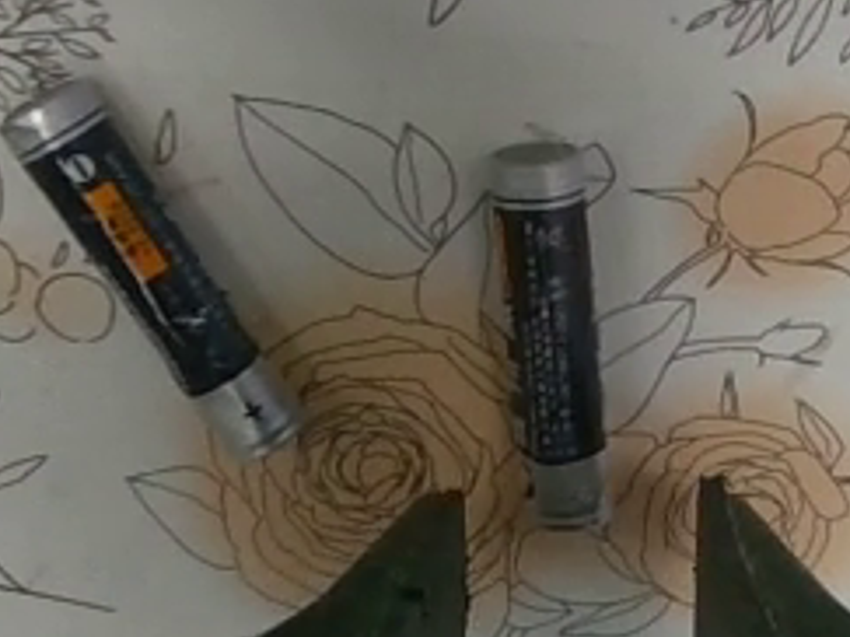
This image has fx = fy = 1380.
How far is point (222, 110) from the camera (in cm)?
14.0
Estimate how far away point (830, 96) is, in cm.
14.4
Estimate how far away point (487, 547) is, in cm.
16.3
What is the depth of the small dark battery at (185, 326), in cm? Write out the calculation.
Physical size ≈ 4.2 cm
Opposite edges: (40, 98), (266, 452)
Size in the image = √((266 - 40)² + (452 - 98)²) = 420 px
Distance = focal length · physical size / size in the image = 1380 · 4.2 / 420 = 13.8 cm
